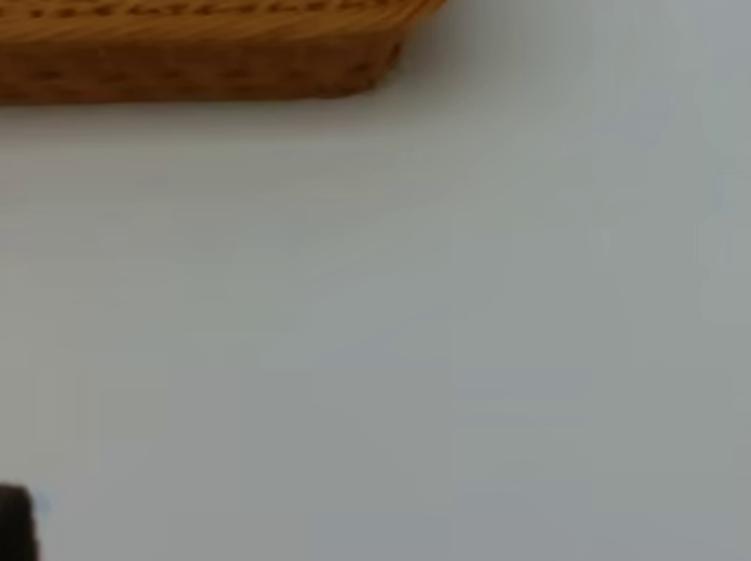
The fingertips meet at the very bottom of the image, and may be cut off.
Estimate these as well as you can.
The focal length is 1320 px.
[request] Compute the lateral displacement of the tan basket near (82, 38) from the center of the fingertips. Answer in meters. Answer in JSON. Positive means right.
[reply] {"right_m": -0.136}
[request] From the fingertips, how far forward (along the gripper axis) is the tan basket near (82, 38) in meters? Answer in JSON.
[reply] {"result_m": 0.369}
